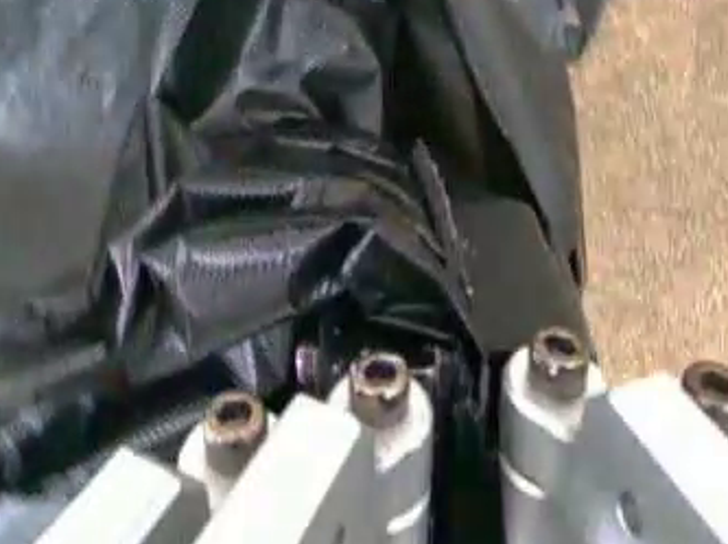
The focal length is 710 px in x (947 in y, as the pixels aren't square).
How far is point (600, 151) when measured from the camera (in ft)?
1.265

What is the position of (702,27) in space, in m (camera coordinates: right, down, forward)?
(0.175, -0.095, 0.363)

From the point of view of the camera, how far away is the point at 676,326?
1.204 feet

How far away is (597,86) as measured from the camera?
1.269ft

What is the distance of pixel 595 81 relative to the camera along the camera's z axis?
0.387 m

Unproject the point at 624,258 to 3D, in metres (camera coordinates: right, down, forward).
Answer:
(0.137, -0.006, 0.379)

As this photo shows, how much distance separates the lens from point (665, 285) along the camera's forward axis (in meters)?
0.369

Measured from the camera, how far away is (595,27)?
38.5 centimetres

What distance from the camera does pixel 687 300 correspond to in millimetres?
364

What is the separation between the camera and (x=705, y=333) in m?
0.360

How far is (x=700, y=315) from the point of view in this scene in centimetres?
36.1
